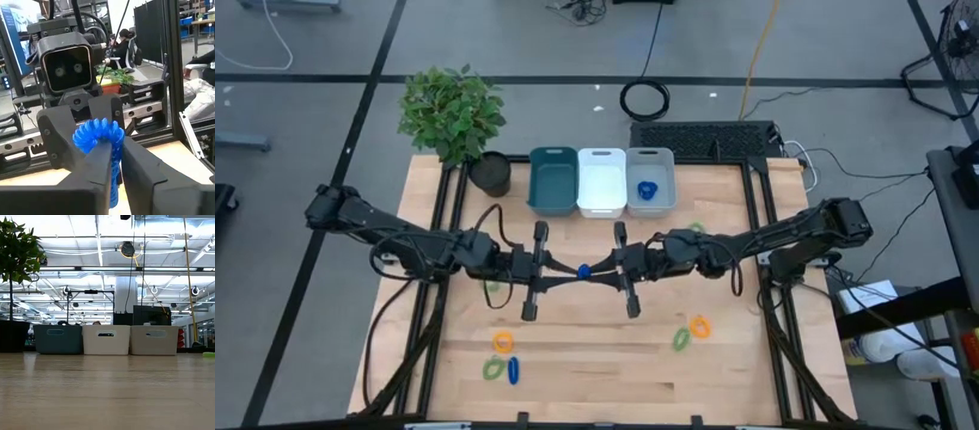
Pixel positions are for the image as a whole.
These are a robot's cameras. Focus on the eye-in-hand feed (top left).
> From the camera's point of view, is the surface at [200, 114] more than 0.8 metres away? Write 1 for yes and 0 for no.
1
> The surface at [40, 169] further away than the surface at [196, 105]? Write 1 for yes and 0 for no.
0
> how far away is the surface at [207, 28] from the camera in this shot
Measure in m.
In this image, the depth of the surface at [207, 28] is roughly 4.78 metres.
